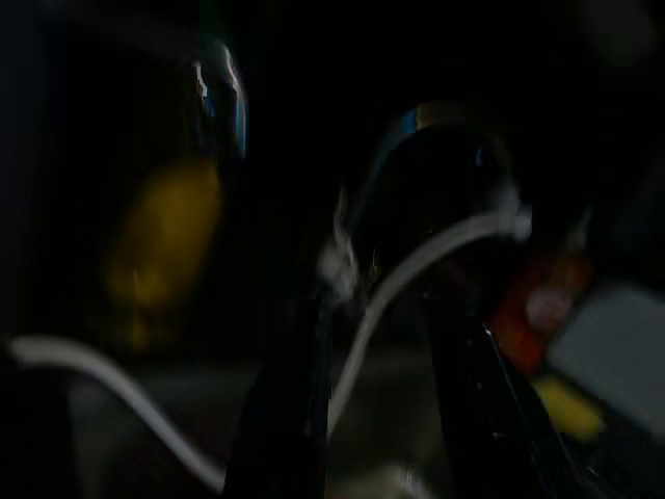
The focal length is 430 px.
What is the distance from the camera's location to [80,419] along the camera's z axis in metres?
0.307

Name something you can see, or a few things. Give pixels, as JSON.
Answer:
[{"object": "tap", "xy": [437, 177]}, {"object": "oil bottle", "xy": [166, 251]}]

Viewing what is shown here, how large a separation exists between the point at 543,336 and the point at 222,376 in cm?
49.0

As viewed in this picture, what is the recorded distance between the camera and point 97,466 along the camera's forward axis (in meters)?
0.305

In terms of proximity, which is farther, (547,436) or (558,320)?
(558,320)

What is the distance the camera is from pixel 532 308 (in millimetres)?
655

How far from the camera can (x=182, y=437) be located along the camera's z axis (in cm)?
34.1

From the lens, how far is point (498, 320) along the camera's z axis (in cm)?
68.6

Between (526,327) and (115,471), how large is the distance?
576mm

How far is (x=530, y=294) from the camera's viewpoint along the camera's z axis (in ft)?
2.163

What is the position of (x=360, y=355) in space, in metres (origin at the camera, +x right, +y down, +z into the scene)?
(0.027, 0.119, 0.490)

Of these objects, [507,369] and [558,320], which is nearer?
[507,369]

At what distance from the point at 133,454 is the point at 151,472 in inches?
0.81

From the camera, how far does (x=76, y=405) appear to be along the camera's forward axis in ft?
1.013

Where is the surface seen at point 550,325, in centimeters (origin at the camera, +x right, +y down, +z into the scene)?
(32.4, 11.2, 64.3)

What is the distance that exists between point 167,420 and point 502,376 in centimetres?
33.0

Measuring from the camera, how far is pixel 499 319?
685 mm
